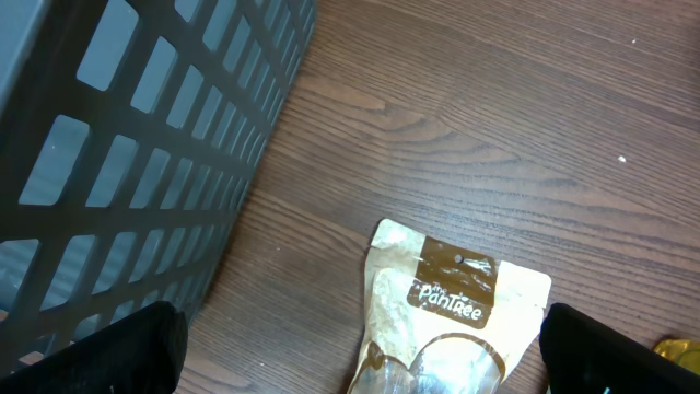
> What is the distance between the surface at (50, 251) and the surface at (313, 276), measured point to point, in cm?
Best guess: 22.3 cm.
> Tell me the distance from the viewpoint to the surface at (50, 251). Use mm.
About 119 mm from the camera.
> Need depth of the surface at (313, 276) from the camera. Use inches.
About 12.8 in from the camera.
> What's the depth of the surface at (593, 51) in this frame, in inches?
I'd estimate 12.8 in.
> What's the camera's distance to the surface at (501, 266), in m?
Close to 0.314 m.
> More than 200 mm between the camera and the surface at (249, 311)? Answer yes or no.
yes
